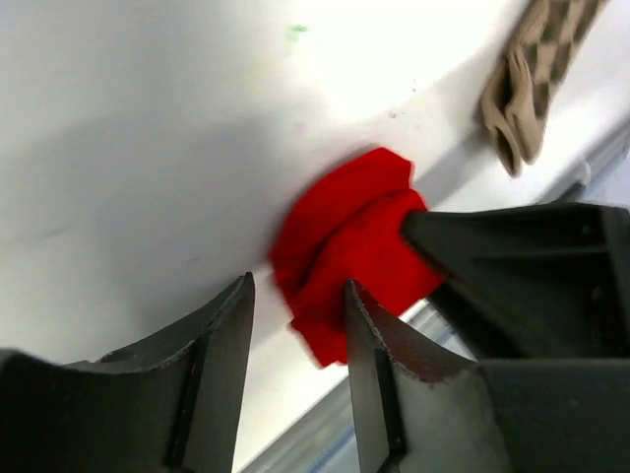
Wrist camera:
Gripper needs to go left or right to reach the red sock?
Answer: Right.
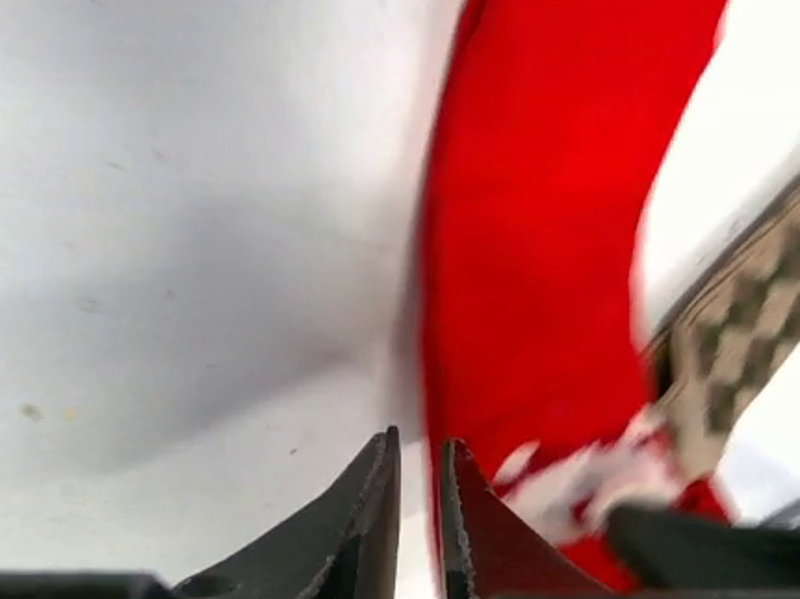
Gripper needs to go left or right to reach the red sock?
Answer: Right.
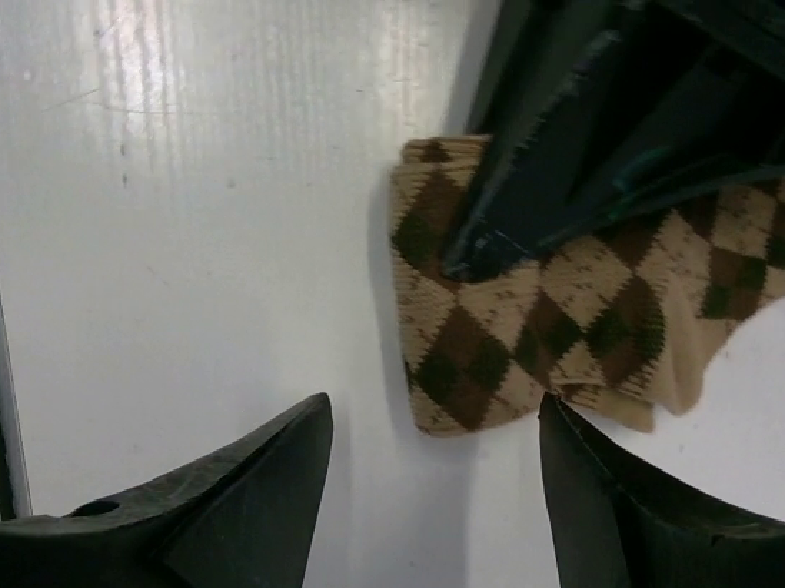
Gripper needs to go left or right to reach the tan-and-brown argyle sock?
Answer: Right.
